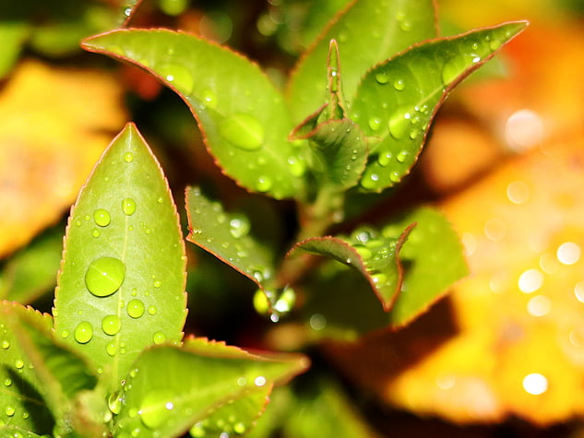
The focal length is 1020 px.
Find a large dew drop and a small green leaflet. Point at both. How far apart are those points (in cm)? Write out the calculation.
Large dew drop: pixel (244, 131), depth ≈ 12.1 cm
Small green leaflet: pixel (221, 105), depth ≈ 11.9 cm
Gap across the image ≈ 0.4 cm
Depth gap = 12.1 − 11.9 = 0.2 cm
Distance = √(gap across the image² + depth gap²) = √(0.4² + 0.2²) = 0.4 cm
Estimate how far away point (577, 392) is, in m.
0.14
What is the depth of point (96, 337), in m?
0.11
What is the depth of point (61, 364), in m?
0.10
